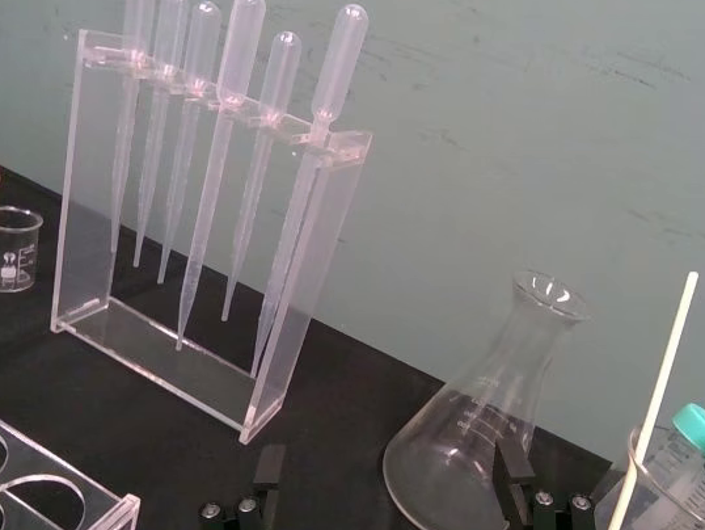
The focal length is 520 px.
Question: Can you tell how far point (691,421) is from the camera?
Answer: 23.3 centimeters

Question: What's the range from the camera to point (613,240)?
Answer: 57.3 centimeters

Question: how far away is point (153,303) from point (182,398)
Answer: 11.0 centimeters

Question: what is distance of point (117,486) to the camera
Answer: 25.4 centimeters

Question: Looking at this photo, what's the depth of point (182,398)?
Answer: 31.9 centimeters

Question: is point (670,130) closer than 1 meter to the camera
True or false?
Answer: true

